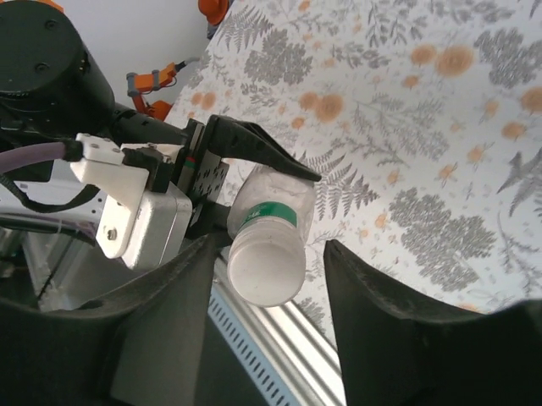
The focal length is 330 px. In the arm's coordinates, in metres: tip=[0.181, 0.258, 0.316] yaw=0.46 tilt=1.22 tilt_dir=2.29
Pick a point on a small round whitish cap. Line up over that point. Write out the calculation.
Small round whitish cap: at (266, 264)
Where the gripper would land: (285, 248)
Error right in the picture ≈ -0.010 m
Error up in the picture ≈ -0.007 m
Picture right, in the arm's axes = (cos(yaw), sin(yaw)) = (cos(0.46), sin(0.46)) = (0.896, 0.444)
Picture up, in the arm's axes = (-sin(yaw), cos(yaw)) = (-0.444, 0.896)
Move = error right · picture right + error up · picture up = -0.010 · (0.896, 0.444) + (-0.007) · (-0.444, 0.896) = (-0.006, -0.011) m
Goal = tip + move = (0.181, 0.258) + (-0.006, -0.011) = (0.175, 0.247) m
Length of the move = √((-0.006)² + (-0.011)²) = 0.013 m
Lined up already (within 0.02 m)? 0.013 < 0.02, so yes
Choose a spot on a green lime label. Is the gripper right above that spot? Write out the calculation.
Green lime label: at (273, 209)
Where the gripper would land: (285, 248)
Error right in the picture ≈ -0.026 m
Error up in the picture ≈ 0.029 m
Picture right, in the arm's axes = (cos(yaw), sin(yaw)) = (cos(0.46), sin(0.46)) = (0.896, 0.444)
Picture up, in the arm's axes = (-sin(yaw), cos(yaw)) = (-0.444, 0.896)
Move = error right · picture right + error up · picture up = -0.026 · (0.896, 0.444) + 0.029 · (-0.444, 0.896) = (-0.036, 0.014) m
Goal = tip + move = (0.181, 0.258) + (-0.036, 0.014) = (0.145, 0.272) m
Length of the move = √((-0.036)² + 0.014²) = 0.039 m
Lined up (within 0.02 m)? 0.039 ≥ 0.02, so no
